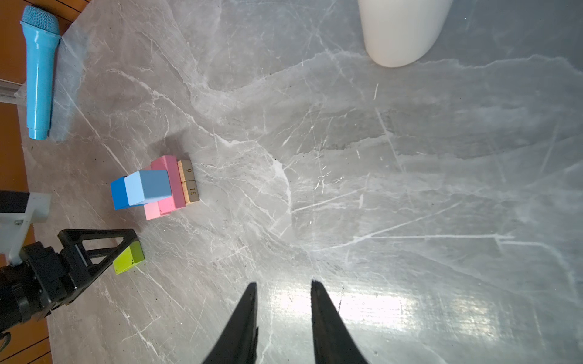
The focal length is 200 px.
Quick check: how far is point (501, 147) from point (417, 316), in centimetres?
12.7 centimetres

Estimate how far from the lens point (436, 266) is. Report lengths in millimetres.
151 millimetres

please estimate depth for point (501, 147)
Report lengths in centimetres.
13.3 centimetres

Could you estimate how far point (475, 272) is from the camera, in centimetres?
14.1 centimetres

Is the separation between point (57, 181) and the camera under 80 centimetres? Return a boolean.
true

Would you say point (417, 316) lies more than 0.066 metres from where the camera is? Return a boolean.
true

